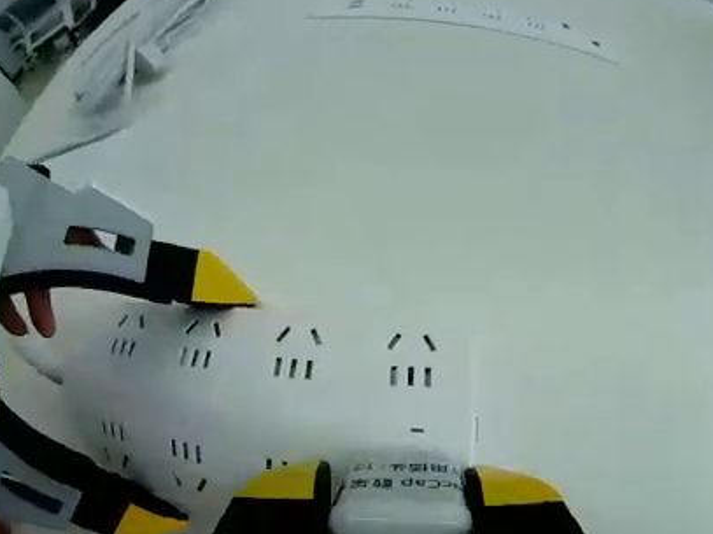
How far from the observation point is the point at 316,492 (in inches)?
3.13

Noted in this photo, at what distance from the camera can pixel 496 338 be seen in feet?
0.53

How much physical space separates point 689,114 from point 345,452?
385mm

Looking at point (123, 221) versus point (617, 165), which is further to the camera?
point (617, 165)

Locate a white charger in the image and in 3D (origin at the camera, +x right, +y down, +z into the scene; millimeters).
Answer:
[402,506], at (9, 55, 72)

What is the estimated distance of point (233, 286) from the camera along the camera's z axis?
5.94 inches

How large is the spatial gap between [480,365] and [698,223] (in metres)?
0.19

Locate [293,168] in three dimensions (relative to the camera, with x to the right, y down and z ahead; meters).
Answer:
(-0.038, -0.058, 0.212)

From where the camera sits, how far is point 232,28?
302 millimetres

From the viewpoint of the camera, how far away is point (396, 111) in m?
0.22

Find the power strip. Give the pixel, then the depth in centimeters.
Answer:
(347, 363), 14.1 centimeters

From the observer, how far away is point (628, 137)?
0.667 feet

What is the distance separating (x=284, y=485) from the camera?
0.08 m

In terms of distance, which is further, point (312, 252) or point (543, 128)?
point (543, 128)

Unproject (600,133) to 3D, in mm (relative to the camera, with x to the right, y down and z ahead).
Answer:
(164, -99, 205)

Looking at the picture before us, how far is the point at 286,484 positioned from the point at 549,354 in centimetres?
13.1

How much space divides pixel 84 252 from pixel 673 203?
312 mm

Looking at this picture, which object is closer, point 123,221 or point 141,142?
point 123,221

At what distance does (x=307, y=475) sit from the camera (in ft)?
0.29
